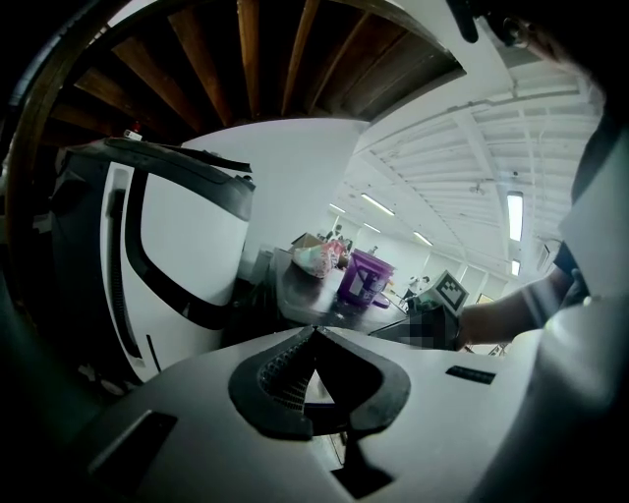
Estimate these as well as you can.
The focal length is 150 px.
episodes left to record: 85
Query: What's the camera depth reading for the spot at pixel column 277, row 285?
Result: 376 millimetres
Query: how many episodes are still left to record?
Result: 85 episodes
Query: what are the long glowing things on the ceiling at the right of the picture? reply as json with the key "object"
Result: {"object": "ceiling lights"}
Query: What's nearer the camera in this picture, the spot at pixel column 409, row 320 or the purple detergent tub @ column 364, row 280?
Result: the spot at pixel column 409, row 320
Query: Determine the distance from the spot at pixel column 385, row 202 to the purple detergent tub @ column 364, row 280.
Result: 4199 millimetres
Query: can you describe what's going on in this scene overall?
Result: it's a wide fisheye view of an indoor room with a white beamed ceiling, with dark gripper jaws in the foreground. some items sit on a shiny surface in the middle, a big white and black object stands on the left, and wooden slats show overhead. someone's arm reaches in from the right.
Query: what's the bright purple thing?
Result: it's a purple plastic tub with a pale label on it.
